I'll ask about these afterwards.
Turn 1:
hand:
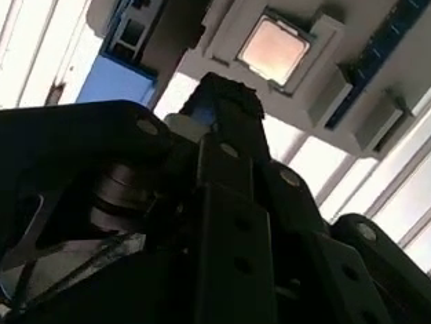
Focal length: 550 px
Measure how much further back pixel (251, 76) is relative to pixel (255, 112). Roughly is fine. Around 182 mm deeper.
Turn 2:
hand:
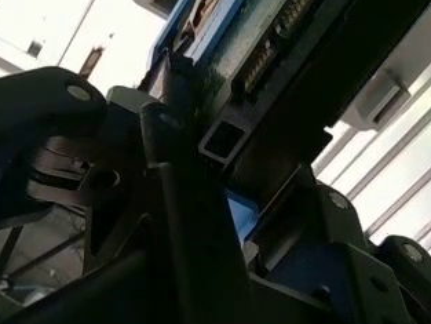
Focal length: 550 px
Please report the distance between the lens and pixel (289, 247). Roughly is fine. Close to 124 mm.
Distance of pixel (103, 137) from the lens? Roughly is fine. Its depth is about 114 mm.
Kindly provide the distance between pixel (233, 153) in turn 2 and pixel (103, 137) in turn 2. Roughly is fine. The distance is about 30 mm.
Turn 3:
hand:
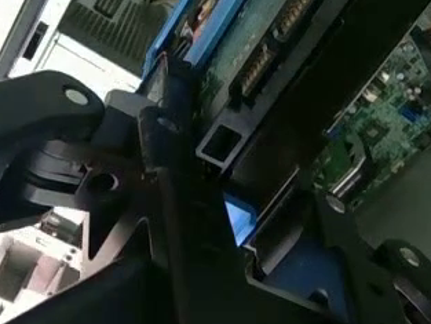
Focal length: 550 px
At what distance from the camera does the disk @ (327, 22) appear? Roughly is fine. About 111 mm.
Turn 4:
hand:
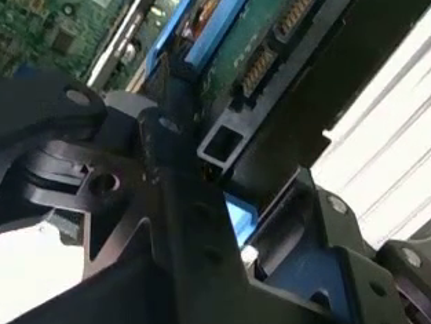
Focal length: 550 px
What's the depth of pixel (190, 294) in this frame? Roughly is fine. Looks like 72 mm.
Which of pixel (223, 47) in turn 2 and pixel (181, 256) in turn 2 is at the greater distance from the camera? I think pixel (223, 47) in turn 2.
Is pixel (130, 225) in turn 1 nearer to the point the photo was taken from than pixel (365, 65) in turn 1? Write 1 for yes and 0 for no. 1
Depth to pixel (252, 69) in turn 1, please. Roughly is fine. The depth is 325 mm.
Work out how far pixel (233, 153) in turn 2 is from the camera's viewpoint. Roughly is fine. The camera is 125 mm from pixel (233, 153) in turn 2.
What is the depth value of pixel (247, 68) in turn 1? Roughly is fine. It's 327 mm away.
